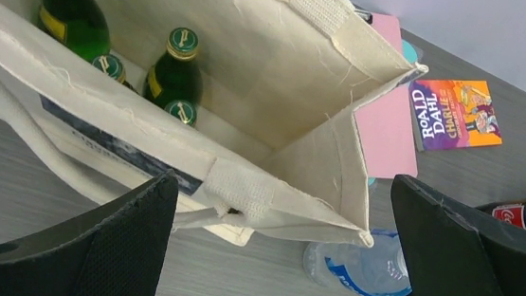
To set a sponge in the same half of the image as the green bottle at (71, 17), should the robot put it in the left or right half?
Left.

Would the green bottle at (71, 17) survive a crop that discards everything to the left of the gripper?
No.

